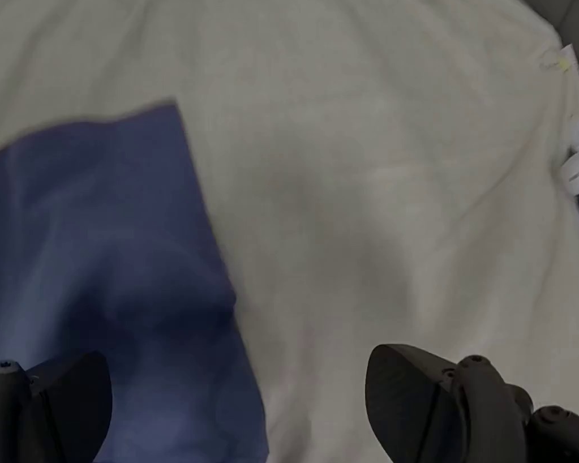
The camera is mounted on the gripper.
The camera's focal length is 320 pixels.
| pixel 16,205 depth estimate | 13 cm. |
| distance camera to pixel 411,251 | 16 cm. |
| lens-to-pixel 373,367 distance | 11 cm. |
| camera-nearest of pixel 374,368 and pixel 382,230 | Pixel 374,368. |
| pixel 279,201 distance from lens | 16 cm. |
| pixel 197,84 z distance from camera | 19 cm. |
